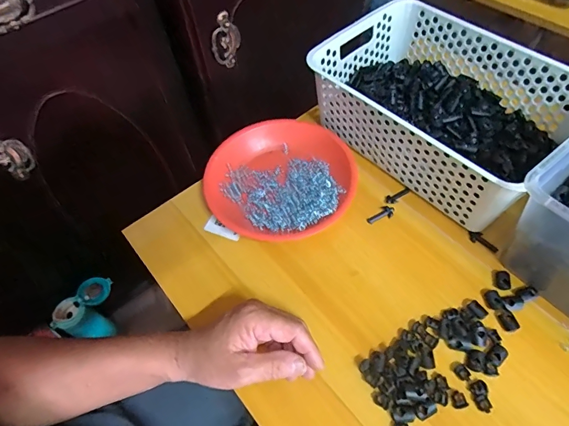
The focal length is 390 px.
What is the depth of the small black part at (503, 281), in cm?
44.0
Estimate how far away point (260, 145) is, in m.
0.503
